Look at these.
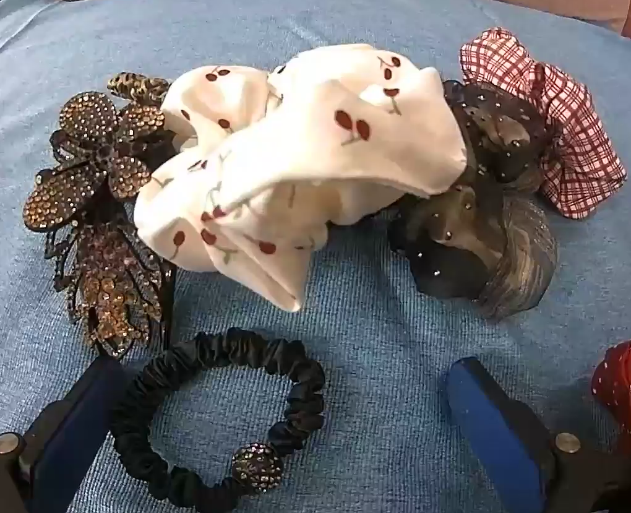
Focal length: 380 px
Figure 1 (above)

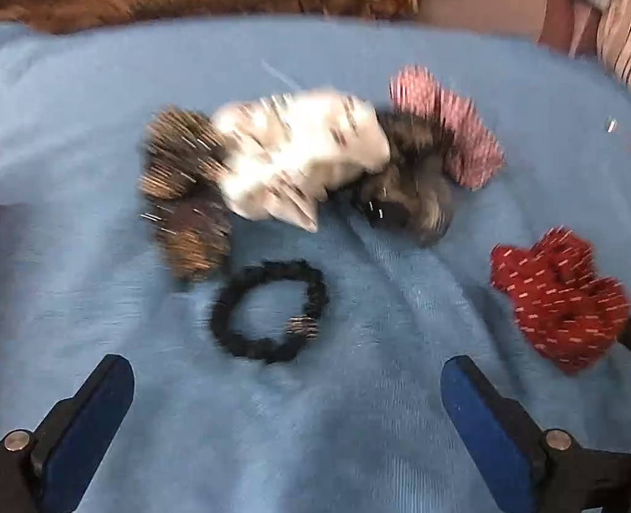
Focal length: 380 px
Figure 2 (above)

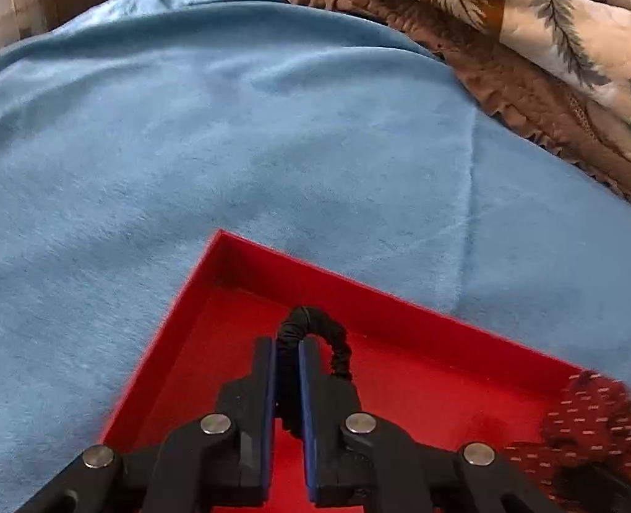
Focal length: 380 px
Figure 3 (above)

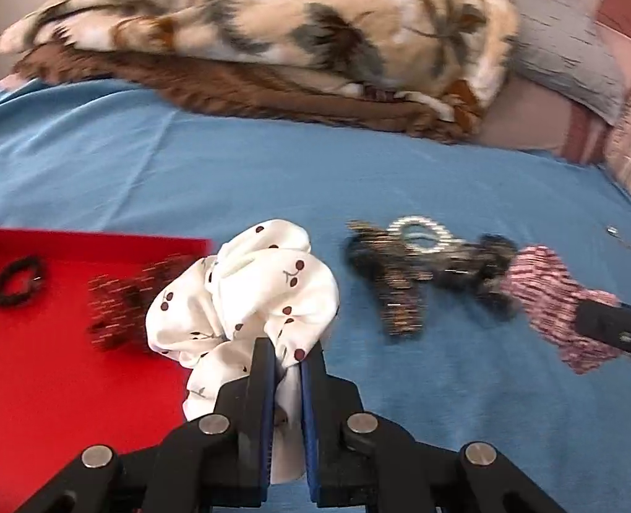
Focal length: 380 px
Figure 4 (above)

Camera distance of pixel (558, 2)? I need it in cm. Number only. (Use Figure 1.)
34.2

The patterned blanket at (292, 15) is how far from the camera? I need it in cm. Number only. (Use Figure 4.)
46.1

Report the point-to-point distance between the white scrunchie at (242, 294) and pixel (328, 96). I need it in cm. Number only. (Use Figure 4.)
50.5

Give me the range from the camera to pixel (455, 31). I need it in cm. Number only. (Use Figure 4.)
50.1

